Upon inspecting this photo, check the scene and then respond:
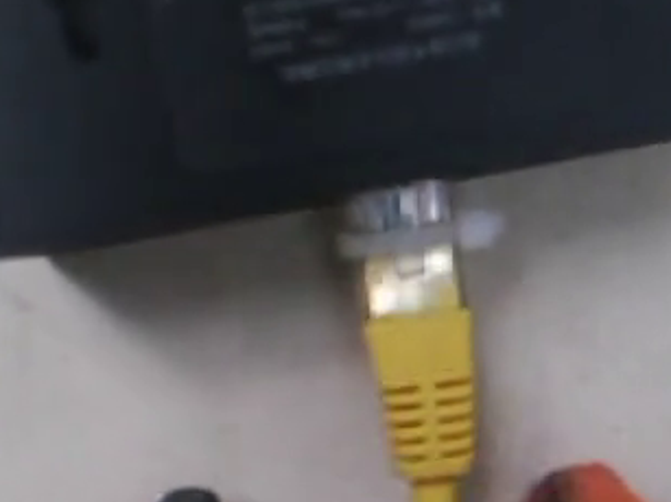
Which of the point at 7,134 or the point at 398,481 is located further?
the point at 398,481

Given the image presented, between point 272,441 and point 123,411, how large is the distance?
18 millimetres

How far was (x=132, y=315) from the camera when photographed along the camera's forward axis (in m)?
0.131

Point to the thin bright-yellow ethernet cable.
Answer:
(429,396)

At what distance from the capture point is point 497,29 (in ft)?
0.358

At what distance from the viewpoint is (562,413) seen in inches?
5.27

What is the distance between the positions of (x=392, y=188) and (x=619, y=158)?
0.127 feet

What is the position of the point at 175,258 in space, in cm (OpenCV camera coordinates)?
(-1.9, 0.1, 13.1)

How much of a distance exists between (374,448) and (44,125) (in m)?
0.056

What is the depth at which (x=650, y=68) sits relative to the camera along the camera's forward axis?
0.110 m

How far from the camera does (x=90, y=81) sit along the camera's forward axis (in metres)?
0.107

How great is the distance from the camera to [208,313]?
5.18 inches

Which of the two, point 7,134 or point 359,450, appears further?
point 359,450

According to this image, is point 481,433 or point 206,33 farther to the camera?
point 481,433

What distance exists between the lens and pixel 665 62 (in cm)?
11.0

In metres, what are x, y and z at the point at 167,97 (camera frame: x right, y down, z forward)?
(-0.017, -0.015, 0.108)

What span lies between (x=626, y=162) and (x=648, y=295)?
0.017 m

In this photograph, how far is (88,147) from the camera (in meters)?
0.107
